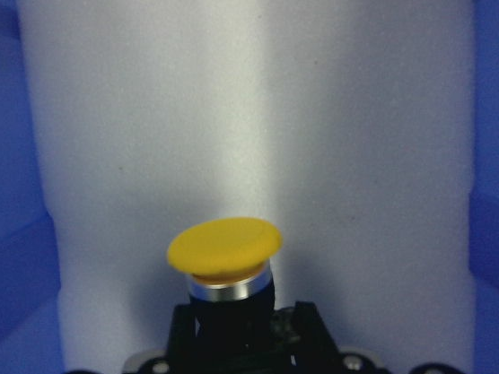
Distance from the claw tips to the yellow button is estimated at 3.7 cm.
